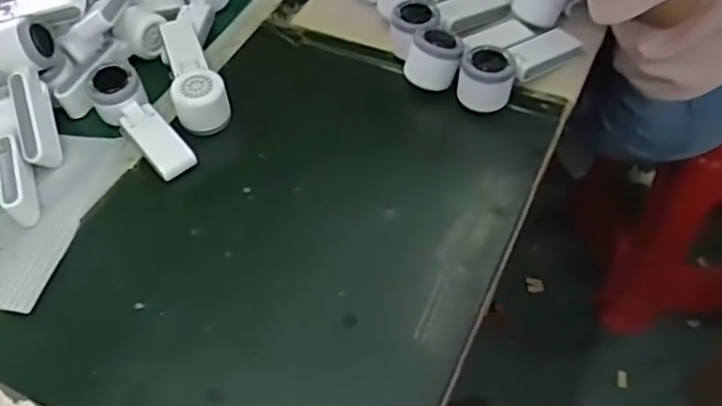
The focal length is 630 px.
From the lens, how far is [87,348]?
1.821 feet

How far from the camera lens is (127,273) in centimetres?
59.7

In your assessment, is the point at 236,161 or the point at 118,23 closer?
the point at 236,161

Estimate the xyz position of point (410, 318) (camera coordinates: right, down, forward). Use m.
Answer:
(0.045, 0.103, 0.563)

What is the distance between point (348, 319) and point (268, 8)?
47.0 cm

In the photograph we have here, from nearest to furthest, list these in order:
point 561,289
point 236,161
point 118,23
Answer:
point 236,161 < point 118,23 < point 561,289

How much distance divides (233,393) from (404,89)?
394 mm

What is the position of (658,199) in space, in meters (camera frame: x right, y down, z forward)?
(0.507, -0.007, 1.068)

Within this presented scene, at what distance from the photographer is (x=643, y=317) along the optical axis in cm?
121.8

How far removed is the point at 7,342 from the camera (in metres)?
0.562

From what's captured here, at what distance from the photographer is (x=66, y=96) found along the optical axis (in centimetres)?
72.5

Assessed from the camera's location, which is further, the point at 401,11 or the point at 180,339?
the point at 401,11

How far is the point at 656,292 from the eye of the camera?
3.797ft

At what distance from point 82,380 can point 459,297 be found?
33.4 cm

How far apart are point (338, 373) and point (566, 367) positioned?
920 millimetres

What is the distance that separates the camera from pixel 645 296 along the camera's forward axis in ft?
3.887

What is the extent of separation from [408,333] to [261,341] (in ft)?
0.429

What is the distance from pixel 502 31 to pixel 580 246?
70.7 cm

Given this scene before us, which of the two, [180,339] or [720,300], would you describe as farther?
[720,300]

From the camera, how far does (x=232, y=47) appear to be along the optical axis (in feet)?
2.568

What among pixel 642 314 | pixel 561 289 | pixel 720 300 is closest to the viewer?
pixel 720 300

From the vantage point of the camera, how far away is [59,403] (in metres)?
0.526

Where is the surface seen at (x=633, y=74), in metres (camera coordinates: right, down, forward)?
(0.353, -0.167, 0.812)
